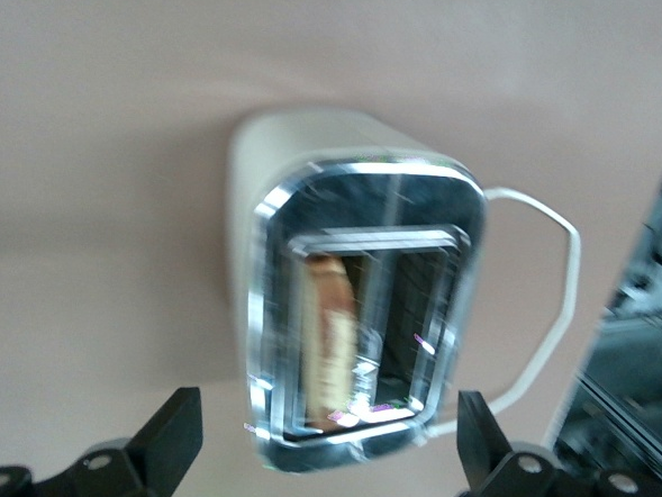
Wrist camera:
**Question:** The distance from the gripper fingertips to the bread at (328, 341) is what, in millimetres? Answer in a sentence.
**Answer:** That's about 86 mm.

**Question:** With a tolerance of 33 mm, is the gripper pointed at the toaster at (365, 296)? (yes/no)
**Answer:** yes

**Question:** how far in front of the tool tip is the toaster at (365, 296), along the approach
I need it in millimetres. Answer in a sentence.
**Answer:** That'd be 115 mm.

